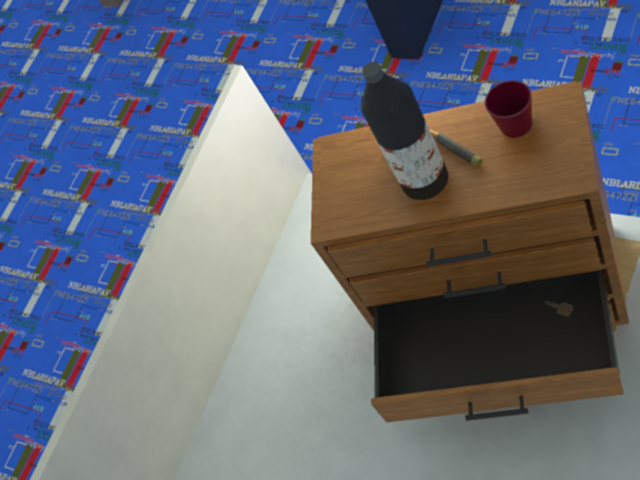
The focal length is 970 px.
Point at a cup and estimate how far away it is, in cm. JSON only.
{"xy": [510, 104], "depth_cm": 173.5}
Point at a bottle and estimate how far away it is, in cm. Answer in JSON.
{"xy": [402, 134], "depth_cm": 157.2}
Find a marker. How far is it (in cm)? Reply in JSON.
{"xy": [457, 149], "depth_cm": 173.5}
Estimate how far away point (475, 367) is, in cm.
192.9
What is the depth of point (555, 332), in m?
1.907
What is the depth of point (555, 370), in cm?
186.7
